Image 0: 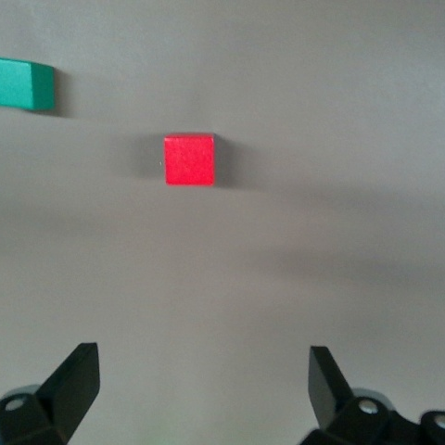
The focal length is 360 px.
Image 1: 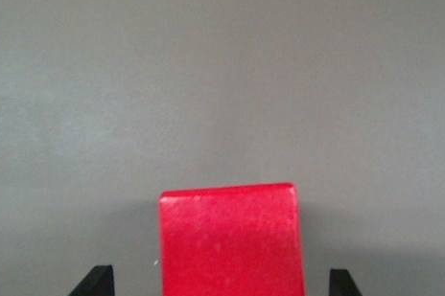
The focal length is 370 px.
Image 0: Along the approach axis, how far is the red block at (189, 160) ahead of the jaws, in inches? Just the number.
8.6

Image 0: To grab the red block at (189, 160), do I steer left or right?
left

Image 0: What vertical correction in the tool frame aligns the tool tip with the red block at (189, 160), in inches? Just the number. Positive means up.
4.0

